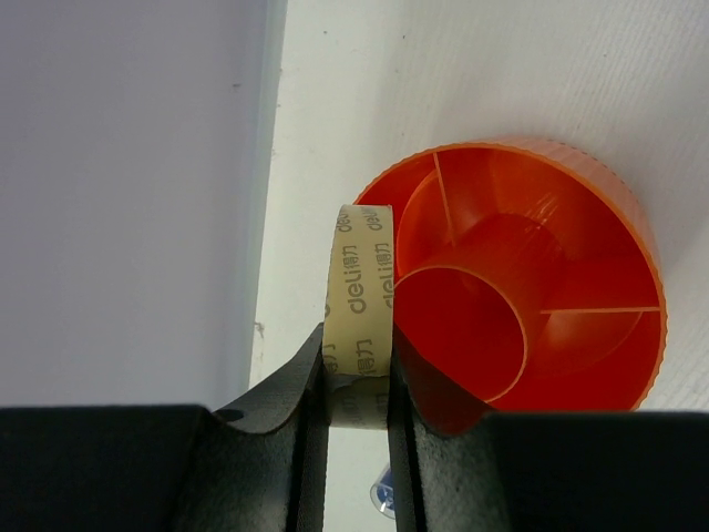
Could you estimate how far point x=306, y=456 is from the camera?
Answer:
8.9 centimeters.
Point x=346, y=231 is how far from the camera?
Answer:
13.5 centimeters.
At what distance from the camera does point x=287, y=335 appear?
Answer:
40.7 centimeters.
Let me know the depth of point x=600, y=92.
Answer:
22.2 centimeters.
